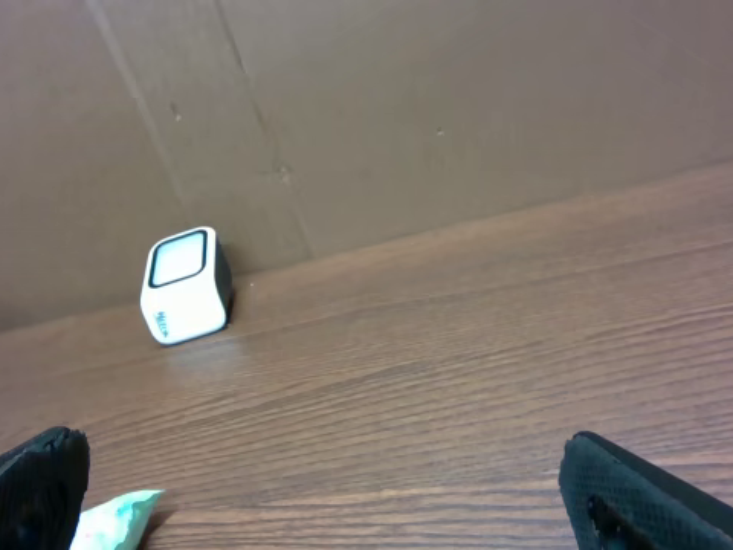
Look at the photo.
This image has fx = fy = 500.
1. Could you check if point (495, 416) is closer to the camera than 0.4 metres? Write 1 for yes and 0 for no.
1
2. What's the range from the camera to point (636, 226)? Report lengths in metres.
0.501
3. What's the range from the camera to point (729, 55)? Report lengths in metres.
0.512
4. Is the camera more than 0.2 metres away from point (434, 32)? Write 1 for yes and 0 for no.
1
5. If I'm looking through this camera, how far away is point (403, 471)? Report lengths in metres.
0.316
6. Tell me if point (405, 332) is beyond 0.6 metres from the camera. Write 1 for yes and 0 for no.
0
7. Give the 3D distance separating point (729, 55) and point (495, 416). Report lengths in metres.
0.447
